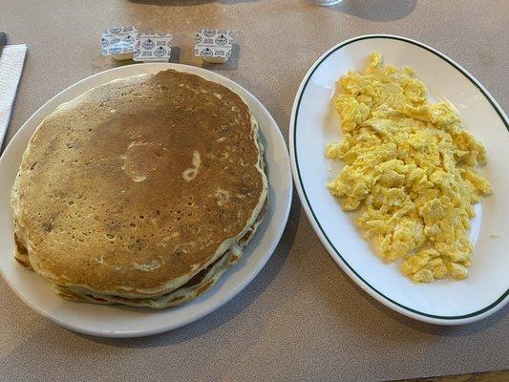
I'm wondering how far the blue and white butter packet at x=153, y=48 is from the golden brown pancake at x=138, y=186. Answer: approx. 22.1 cm
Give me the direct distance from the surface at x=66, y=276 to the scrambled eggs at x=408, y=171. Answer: approx. 31.8 cm
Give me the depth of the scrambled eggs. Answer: approx. 62.1 cm
